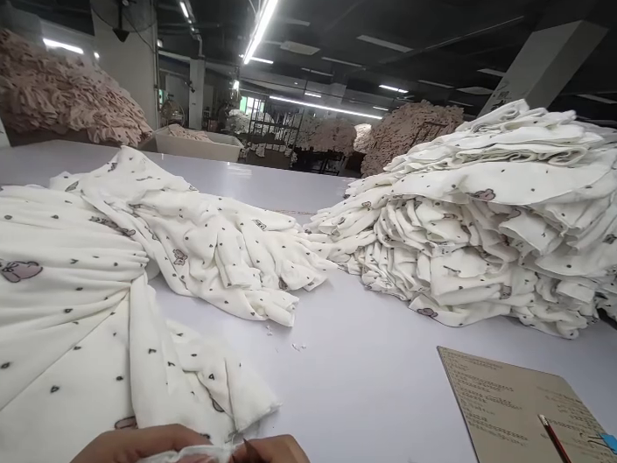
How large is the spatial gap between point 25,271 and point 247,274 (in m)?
0.360

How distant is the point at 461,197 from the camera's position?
2.042ft

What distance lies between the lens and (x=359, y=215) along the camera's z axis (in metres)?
0.817

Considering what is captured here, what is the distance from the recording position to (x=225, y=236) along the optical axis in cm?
59.2

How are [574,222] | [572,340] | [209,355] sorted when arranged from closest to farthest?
[209,355]
[574,222]
[572,340]

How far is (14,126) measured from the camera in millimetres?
2170

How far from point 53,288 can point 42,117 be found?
313.2cm

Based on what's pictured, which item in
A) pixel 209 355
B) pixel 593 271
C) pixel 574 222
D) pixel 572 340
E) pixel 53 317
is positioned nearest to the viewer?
pixel 53 317

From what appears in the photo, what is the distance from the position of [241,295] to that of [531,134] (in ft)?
2.243

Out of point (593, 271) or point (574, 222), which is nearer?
point (574, 222)

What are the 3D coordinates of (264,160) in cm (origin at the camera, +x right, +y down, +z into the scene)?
(-94.0, -195.6, 580.5)

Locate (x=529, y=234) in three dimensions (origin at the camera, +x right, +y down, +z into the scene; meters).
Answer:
(0.407, 0.011, 0.562)

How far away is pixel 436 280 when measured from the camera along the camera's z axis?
0.629m

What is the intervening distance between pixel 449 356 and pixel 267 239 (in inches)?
19.74

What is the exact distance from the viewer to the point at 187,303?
525 millimetres

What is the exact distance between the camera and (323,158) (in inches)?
258.57

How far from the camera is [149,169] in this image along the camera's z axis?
26.26 inches

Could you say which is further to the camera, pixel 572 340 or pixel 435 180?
pixel 572 340

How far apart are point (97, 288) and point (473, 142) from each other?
79.2cm

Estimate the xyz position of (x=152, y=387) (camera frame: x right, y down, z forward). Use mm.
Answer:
(-149, 199, 231)

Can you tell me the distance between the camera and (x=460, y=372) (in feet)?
1.687

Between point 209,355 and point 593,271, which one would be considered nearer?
point 209,355

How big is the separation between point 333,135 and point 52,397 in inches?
260.20
